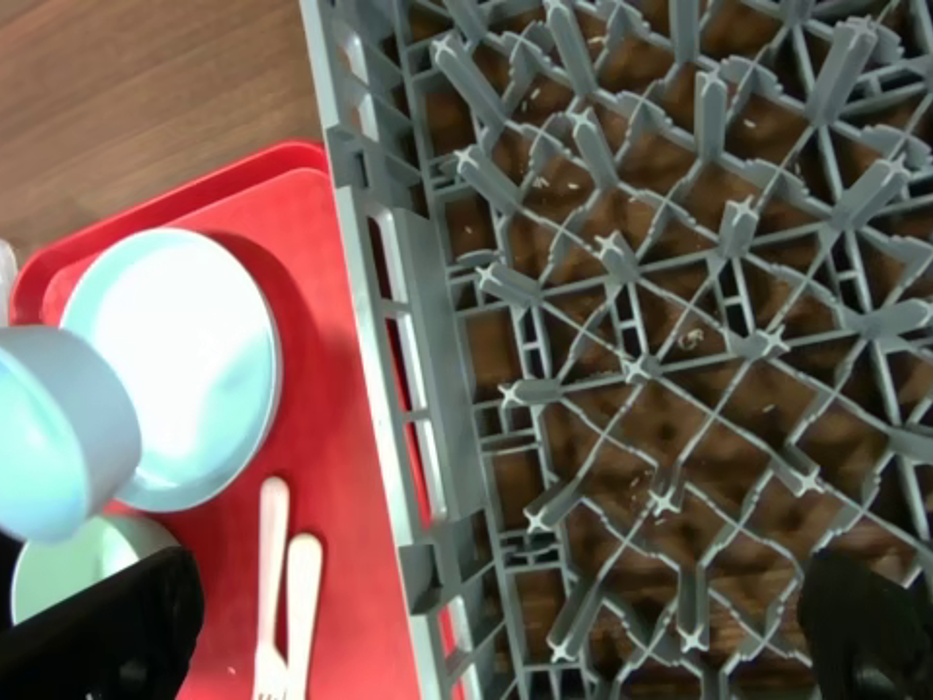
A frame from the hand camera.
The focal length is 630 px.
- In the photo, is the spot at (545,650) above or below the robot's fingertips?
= below
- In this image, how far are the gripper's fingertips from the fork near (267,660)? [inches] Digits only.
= 14.5
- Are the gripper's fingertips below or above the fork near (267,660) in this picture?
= above
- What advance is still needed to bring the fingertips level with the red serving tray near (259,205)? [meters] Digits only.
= 0.338
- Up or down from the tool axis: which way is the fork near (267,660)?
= down
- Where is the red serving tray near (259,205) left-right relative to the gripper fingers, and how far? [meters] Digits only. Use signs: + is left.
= 0.160
